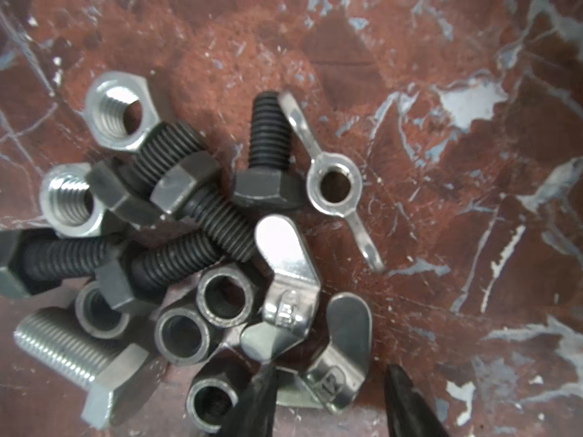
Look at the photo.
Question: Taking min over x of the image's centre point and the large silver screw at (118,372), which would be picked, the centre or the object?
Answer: the object

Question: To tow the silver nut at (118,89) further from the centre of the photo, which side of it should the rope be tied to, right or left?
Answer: left

